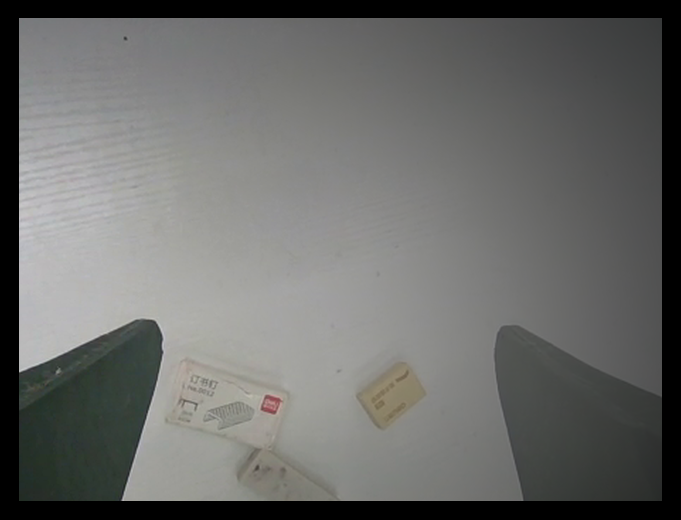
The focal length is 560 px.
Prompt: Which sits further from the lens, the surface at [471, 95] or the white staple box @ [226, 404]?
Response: the surface at [471, 95]

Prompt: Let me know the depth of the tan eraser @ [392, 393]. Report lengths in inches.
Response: 11.7 in

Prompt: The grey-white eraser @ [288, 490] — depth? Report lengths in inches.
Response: 10.8 in

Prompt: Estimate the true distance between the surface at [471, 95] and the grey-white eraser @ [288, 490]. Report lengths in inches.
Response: 10.0 in

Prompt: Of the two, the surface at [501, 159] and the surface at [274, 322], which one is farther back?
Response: the surface at [501, 159]

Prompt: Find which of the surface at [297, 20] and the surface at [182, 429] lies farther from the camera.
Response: the surface at [297, 20]

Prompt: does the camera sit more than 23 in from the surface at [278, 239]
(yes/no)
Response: no

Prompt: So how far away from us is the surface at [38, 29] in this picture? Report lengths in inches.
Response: 10.7 in

